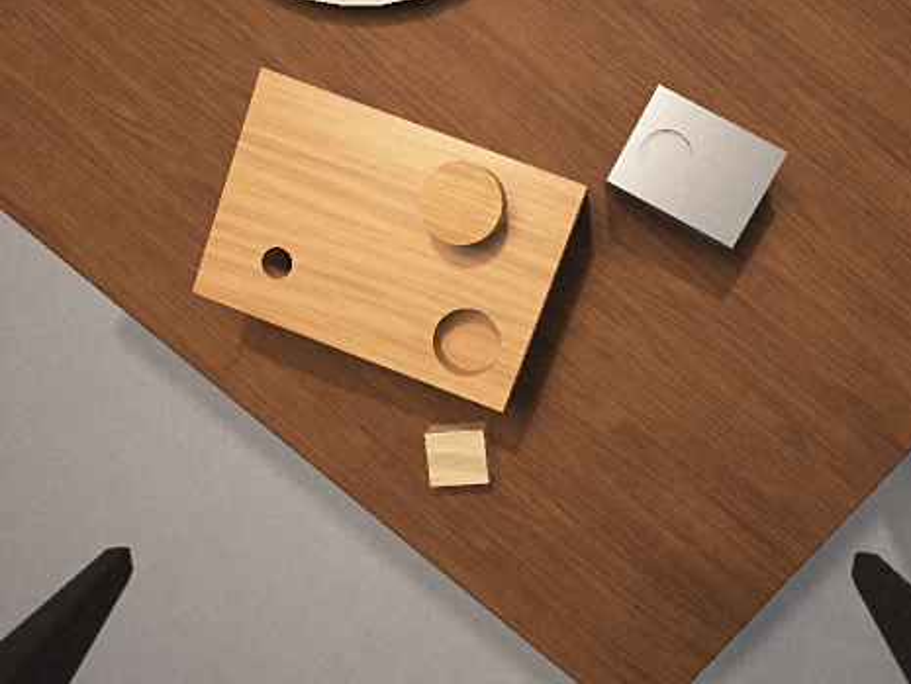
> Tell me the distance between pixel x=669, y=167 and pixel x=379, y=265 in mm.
157
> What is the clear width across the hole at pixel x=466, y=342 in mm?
36
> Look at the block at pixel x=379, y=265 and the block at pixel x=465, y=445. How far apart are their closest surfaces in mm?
29
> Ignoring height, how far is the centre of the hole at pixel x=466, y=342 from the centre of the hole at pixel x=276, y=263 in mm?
108
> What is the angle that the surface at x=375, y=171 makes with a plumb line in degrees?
90
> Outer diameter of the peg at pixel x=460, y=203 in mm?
40
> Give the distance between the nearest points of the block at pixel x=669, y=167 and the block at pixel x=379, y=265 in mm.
9
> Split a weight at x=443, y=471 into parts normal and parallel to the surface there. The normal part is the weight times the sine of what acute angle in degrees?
90
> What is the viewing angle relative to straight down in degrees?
13
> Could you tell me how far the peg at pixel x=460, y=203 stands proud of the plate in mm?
24
